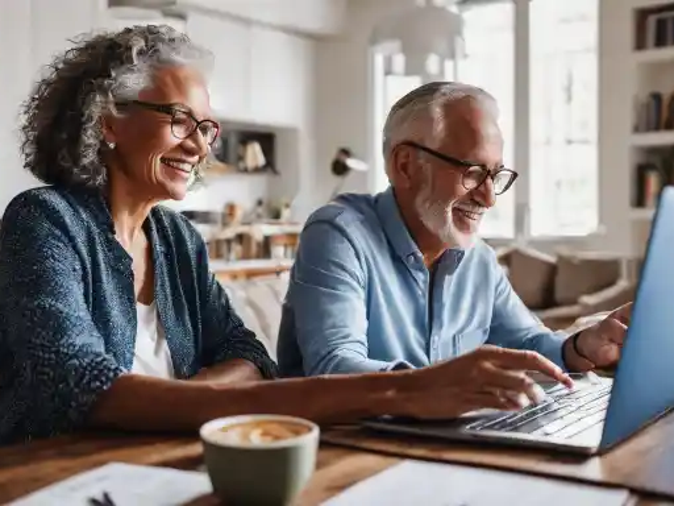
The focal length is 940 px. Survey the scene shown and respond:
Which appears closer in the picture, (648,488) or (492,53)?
(648,488)

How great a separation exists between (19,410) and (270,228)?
5.04 meters

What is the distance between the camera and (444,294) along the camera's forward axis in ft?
5.66

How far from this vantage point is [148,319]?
5.03 ft

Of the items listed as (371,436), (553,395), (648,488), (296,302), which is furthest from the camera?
(296,302)

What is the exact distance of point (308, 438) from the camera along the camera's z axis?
770mm

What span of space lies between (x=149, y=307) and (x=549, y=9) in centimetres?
510

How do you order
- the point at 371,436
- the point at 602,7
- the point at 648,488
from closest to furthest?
1. the point at 648,488
2. the point at 371,436
3. the point at 602,7

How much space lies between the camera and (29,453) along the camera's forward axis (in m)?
0.97

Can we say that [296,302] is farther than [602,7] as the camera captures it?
No

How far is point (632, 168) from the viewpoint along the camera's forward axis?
535cm

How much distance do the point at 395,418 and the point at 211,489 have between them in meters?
0.33

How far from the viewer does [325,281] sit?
1511mm

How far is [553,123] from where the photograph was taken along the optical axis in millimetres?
6057

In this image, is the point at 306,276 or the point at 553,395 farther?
the point at 306,276

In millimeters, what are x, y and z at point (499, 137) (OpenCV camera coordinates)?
(295, -209, 1698)

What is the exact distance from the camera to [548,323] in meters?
4.81

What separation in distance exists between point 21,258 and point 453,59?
270cm

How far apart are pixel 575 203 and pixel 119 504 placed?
5469 mm

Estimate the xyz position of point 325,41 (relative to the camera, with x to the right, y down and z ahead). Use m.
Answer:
(-0.08, -1.60, 7.09)

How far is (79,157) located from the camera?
4.99ft

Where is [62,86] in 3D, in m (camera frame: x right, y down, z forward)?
(-0.47, -0.28, 1.60)

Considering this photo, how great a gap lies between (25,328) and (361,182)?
19.1 feet
